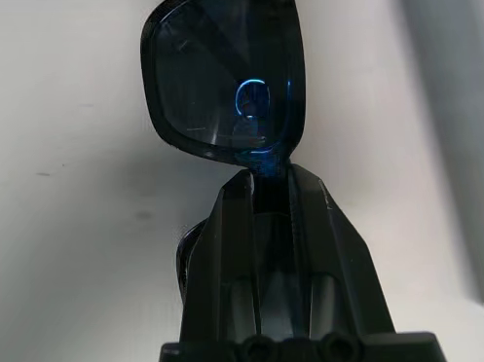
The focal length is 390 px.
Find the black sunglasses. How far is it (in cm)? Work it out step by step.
Position in the image: (225, 64)
Edges: (144, 78), (303, 52)
Apparent size = √((303 - 144)² + (78 - 52)²) = 161 px
True size ≈ 5.3 cm
Distance = focal length · true size / apparent size = 390 · 5.3 / 161 = 12.8 cm
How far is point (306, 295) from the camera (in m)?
0.08
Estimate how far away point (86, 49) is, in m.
0.14
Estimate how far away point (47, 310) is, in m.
0.14
